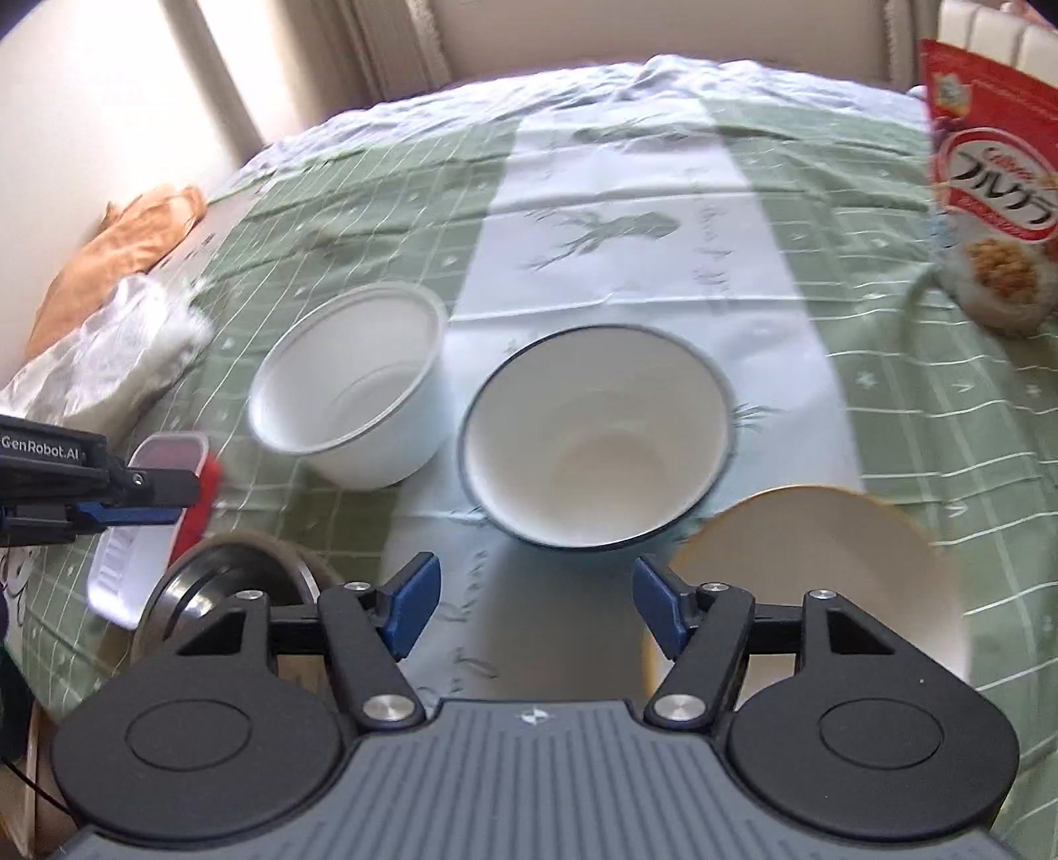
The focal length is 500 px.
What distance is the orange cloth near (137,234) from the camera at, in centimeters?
77.0 centimeters
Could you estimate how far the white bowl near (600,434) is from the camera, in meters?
0.315 meters
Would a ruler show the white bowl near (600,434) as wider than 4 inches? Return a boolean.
true
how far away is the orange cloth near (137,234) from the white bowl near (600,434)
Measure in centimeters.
115.2 centimeters
